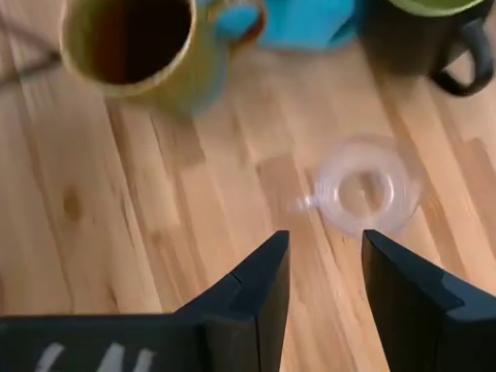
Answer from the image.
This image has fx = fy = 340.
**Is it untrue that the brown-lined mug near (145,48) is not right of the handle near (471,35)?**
No

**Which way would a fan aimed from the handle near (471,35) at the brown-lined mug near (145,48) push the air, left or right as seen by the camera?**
Left

